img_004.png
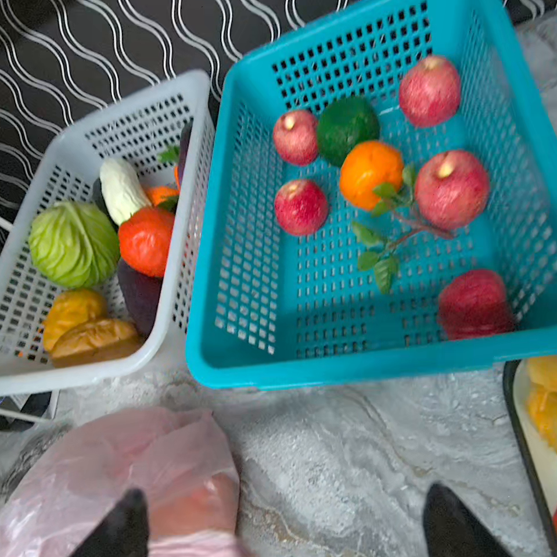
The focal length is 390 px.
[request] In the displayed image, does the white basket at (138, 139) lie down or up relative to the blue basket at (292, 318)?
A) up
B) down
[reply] A
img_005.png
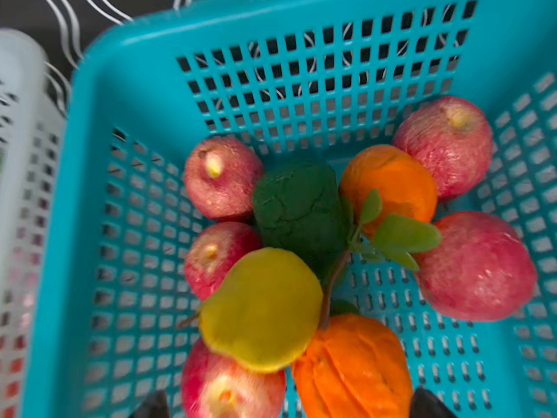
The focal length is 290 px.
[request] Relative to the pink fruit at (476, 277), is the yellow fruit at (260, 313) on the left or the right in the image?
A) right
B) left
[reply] B
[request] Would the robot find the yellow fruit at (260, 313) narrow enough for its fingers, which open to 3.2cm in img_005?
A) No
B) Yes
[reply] A
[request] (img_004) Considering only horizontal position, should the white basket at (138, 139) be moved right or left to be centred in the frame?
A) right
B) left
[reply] A
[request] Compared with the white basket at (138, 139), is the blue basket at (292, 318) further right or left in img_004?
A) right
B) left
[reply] A
